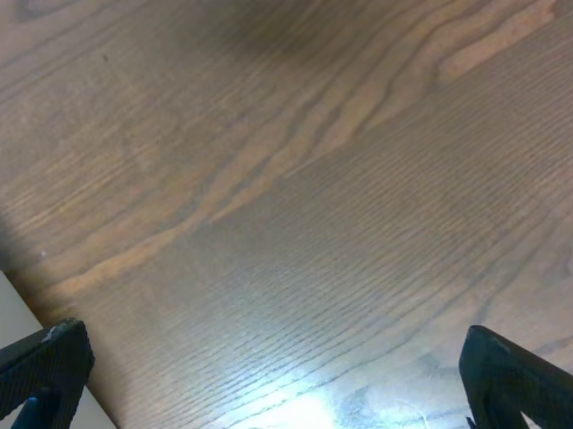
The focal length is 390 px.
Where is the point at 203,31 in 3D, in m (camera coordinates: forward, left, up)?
(0.331, 0.072, 0.159)

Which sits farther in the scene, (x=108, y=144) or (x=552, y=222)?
(x=108, y=144)

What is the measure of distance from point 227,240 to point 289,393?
140mm

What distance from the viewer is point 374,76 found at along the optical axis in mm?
322

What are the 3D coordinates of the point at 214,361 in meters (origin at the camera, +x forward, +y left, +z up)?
(0.330, 0.062, -0.127)

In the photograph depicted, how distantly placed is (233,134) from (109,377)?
24.1 centimetres

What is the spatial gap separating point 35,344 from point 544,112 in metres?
0.36

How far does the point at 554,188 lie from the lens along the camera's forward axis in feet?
1.03

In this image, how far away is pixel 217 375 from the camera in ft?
1.08

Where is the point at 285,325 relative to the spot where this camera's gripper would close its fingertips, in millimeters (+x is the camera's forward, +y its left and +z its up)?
(231, -3, -59)

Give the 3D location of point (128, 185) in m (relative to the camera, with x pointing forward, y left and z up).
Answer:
(0.335, 0.140, 0.026)

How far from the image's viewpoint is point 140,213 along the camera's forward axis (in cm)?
33.4

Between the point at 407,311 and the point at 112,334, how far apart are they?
254 mm

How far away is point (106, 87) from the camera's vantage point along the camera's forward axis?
33.7 centimetres

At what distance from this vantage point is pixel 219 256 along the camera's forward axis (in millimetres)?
330

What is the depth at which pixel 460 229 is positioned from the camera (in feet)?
1.04

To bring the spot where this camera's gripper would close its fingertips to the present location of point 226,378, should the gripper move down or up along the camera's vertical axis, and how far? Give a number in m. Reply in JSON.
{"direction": "down", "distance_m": 0.106}

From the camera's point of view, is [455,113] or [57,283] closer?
[455,113]

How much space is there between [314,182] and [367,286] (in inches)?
3.77

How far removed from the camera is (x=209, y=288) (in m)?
0.33

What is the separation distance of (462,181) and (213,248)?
0.21 m

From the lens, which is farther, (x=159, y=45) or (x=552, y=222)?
(x=159, y=45)

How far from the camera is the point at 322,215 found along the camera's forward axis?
1.063ft

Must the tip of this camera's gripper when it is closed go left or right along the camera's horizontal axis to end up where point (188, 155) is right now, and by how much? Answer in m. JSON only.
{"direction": "left", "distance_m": 0.081}

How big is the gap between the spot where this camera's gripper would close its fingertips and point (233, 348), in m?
0.25
